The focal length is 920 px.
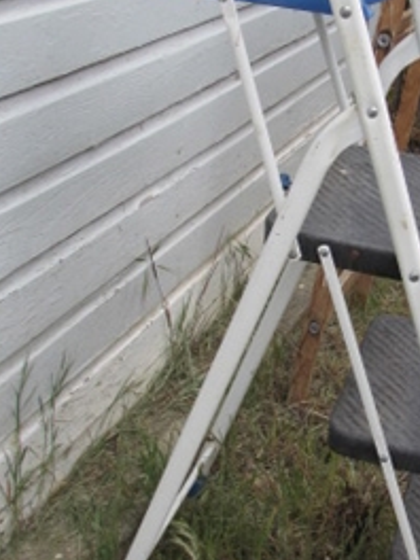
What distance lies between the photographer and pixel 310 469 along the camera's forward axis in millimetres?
2053

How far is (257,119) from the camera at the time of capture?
1426 millimetres

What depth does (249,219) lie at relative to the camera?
2.81 meters

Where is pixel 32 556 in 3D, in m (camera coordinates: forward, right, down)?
(1.86, -0.34, 0.54)

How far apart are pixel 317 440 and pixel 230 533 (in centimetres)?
43

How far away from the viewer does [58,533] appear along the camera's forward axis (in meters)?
1.90

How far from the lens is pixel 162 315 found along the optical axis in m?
2.38

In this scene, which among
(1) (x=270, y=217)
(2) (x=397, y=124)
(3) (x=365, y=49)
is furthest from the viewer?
(2) (x=397, y=124)

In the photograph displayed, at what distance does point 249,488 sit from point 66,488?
1.29 feet

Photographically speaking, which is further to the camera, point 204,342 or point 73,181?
point 204,342

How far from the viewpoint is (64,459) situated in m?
2.05

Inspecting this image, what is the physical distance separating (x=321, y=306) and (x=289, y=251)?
97cm

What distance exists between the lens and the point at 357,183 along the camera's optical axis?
57.3 inches

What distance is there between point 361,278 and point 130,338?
0.82 meters

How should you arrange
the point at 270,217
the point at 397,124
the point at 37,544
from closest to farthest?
1. the point at 270,217
2. the point at 37,544
3. the point at 397,124

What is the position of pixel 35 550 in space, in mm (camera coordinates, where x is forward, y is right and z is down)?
(1876, -343, 536)

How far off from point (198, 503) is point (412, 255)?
2.93ft

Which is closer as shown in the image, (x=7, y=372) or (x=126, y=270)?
(x=7, y=372)

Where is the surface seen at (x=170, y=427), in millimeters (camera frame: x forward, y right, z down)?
(2209, -91, 350)

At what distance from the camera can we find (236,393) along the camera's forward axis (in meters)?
1.79

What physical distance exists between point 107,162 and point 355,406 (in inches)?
31.7

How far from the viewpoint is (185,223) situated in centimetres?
241
